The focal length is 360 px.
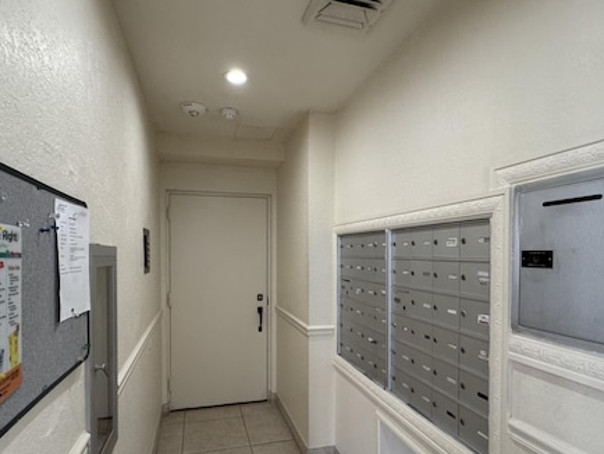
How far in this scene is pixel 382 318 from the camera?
1886mm

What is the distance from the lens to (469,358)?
1.26m

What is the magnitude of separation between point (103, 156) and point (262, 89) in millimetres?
1214

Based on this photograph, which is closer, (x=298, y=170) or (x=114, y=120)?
(x=114, y=120)

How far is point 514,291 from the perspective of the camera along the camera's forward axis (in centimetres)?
109

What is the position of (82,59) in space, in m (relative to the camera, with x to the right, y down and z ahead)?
(-0.64, -0.48, 1.10)

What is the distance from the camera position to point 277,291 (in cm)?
346

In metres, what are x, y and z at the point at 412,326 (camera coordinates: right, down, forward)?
(0.52, 0.47, 1.64)

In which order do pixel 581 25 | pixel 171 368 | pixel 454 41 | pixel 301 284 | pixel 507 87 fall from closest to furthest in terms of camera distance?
1. pixel 581 25
2. pixel 507 87
3. pixel 454 41
4. pixel 301 284
5. pixel 171 368

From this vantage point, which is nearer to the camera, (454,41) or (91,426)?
(91,426)

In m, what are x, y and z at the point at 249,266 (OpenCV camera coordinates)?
(-0.51, 0.41, 3.49)

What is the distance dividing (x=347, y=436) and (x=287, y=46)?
231 centimetres

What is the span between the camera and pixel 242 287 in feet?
11.3

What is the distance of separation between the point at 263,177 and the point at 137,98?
1588 millimetres

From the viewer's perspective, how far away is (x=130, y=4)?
1.54m

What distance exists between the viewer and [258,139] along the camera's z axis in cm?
318

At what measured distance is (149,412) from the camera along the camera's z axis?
2.26 meters

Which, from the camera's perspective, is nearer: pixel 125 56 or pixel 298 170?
pixel 125 56

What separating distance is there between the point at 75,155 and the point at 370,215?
1.44 meters

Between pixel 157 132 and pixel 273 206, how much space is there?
1.20 meters

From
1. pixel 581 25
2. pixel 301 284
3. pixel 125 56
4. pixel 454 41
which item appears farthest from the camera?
pixel 301 284

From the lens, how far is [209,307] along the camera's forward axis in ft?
11.1

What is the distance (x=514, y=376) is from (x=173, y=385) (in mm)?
3035
